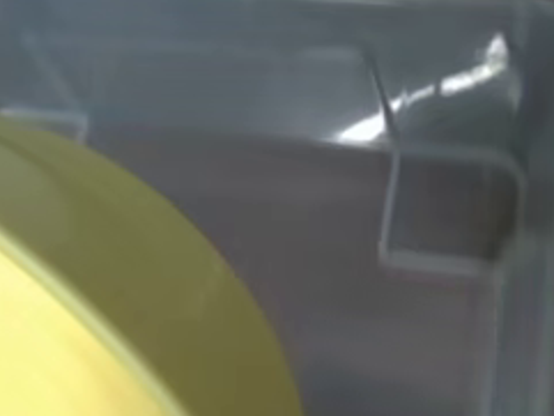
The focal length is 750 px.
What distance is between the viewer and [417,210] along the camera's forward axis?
0.420 m

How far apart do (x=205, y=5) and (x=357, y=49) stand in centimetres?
7.3

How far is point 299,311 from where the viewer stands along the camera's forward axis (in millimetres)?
419

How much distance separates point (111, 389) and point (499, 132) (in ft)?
1.102

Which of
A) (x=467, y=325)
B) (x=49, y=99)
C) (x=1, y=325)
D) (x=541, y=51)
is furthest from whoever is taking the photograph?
(x=49, y=99)

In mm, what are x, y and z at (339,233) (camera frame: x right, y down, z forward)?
(36, 15, 425)

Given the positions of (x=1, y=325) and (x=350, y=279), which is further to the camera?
(x=350, y=279)

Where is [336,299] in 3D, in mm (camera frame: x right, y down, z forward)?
(34, 52, 415)

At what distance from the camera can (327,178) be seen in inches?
17.26

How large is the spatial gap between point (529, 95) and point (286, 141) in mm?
148

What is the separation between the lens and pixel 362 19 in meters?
0.335

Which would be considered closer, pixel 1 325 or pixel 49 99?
pixel 1 325

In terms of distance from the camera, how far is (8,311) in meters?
0.121

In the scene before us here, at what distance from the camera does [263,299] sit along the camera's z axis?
425 millimetres

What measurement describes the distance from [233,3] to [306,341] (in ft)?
0.605

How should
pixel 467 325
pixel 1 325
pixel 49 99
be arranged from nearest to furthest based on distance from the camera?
pixel 1 325, pixel 467 325, pixel 49 99

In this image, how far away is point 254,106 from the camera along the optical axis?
0.432 metres

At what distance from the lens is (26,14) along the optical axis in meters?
0.383

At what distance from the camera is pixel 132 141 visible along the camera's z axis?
0.480m

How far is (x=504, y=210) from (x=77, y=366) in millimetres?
334

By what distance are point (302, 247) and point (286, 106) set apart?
3.15 inches

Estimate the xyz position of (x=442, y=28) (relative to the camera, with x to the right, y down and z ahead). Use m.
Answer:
(0.074, -0.079, 0.332)
